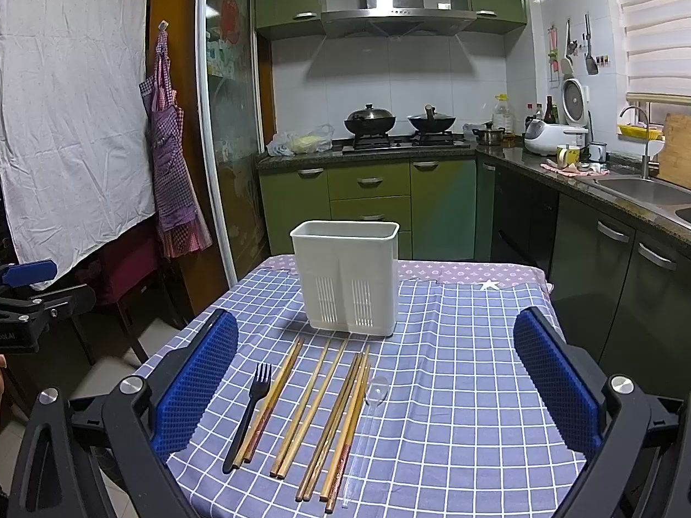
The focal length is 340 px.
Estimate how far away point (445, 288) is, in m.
0.603
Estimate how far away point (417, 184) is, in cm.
194.9
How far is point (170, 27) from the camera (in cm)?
114.1
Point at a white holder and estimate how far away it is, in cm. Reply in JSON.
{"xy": [347, 278], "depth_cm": 45.9}
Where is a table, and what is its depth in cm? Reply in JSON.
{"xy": [463, 457], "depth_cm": 27.0}
